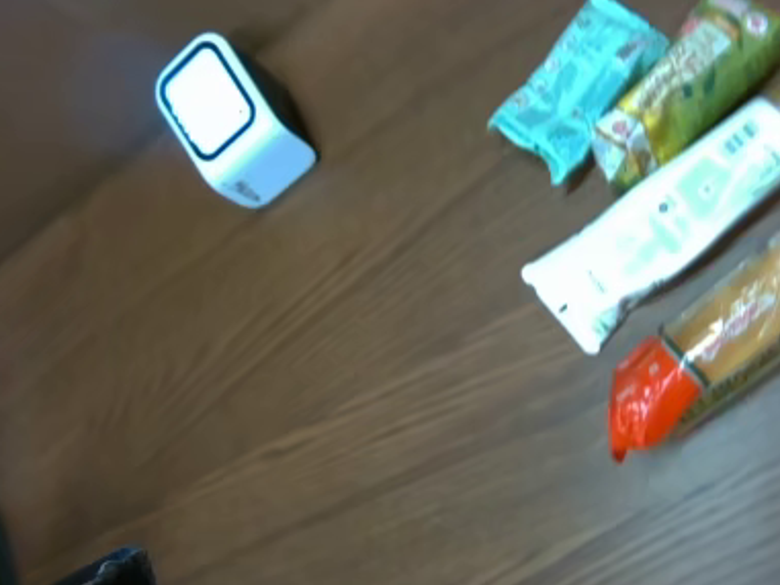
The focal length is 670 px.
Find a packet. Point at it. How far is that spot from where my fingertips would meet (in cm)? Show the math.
Where the fingertips would meet: pixel (477, 584), depth ≈ 9.5 cm
Packet: pixel (611, 46), depth ≈ 47.2 cm
Ahead = object depth − fingertip depth = 47.2 − 9.5 = 37.7 cm
Right of the fingertips ≈ 9.4 cm
Down from the fingertips ≈ -24.5 cm
Straight-line distance = √(ahead² + right² + down²) = √(37.7² + 9.4² + (-24.5)²) = 45.9 cm
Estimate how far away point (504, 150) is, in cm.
52.3
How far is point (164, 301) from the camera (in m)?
0.672
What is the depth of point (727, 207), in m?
0.406
